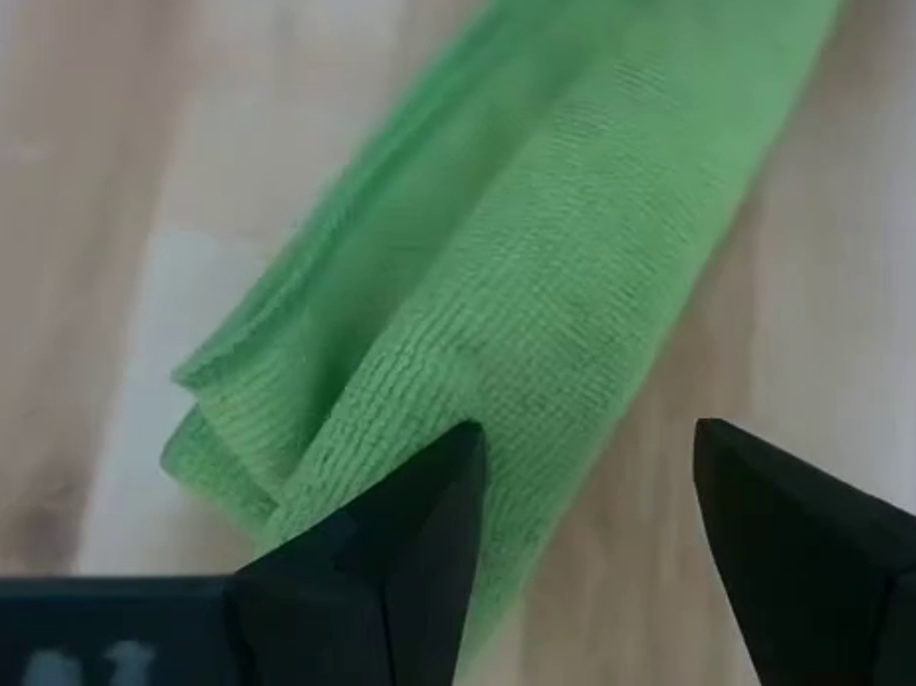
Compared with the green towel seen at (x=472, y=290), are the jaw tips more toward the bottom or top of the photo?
bottom
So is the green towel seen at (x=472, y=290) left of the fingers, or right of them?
left
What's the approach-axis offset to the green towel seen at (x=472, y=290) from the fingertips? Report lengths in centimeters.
1.5 cm
